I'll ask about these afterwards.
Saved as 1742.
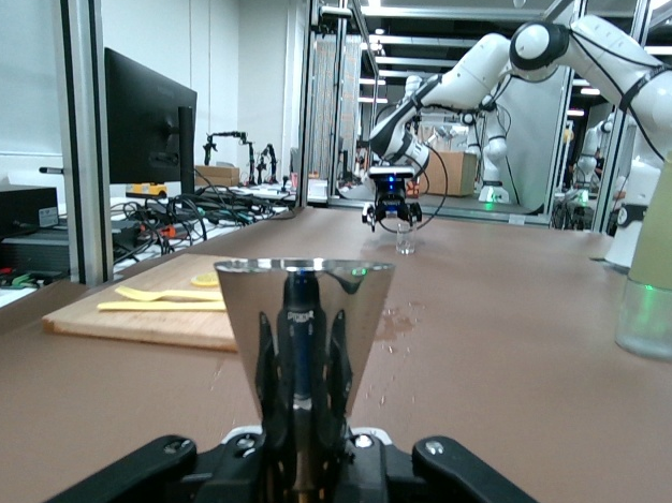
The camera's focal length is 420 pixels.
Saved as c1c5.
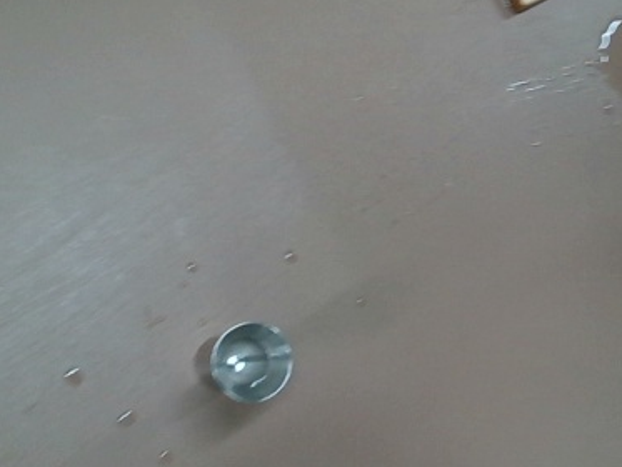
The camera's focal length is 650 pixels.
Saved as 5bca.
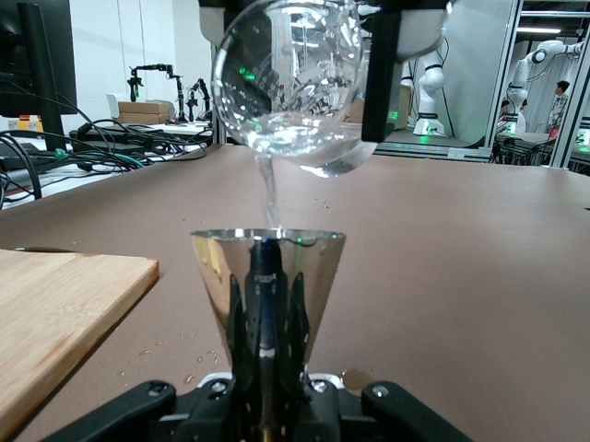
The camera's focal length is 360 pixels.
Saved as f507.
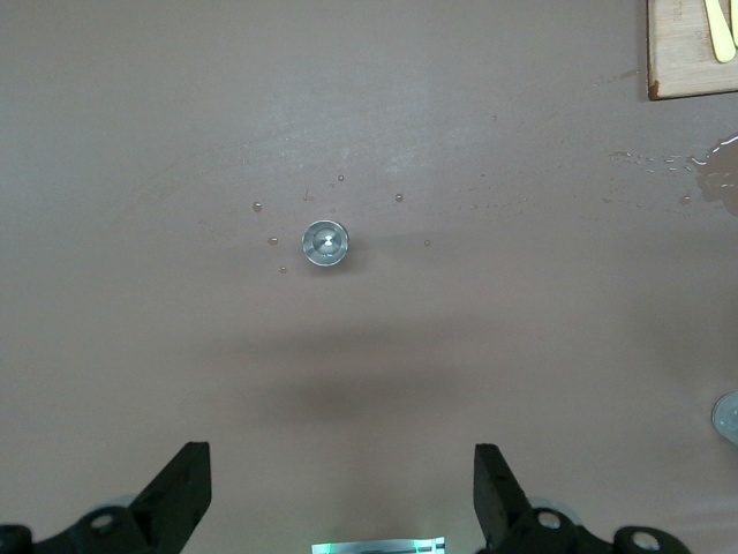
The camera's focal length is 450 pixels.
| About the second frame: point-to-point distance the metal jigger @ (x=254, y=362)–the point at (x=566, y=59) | 44 cm. |
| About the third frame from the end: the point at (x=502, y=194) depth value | 60 cm. |
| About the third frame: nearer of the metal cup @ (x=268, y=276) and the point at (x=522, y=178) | The metal cup @ (x=268, y=276). |
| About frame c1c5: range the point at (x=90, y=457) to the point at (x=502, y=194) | 41 cm. |
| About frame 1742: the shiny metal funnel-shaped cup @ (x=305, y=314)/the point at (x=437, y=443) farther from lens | The point at (x=437, y=443). |
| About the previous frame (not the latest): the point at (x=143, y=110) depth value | 227 cm. |
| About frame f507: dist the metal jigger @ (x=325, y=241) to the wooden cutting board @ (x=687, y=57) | 50 cm. |
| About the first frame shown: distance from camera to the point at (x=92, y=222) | 55 cm. |
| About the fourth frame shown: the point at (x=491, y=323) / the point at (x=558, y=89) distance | 31 cm. |
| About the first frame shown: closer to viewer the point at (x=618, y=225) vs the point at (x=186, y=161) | The point at (x=618, y=225). |
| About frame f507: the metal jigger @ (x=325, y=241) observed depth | 58 cm. |
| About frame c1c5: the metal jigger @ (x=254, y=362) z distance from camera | 50 cm. |
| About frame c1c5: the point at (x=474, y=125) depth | 60 cm. |
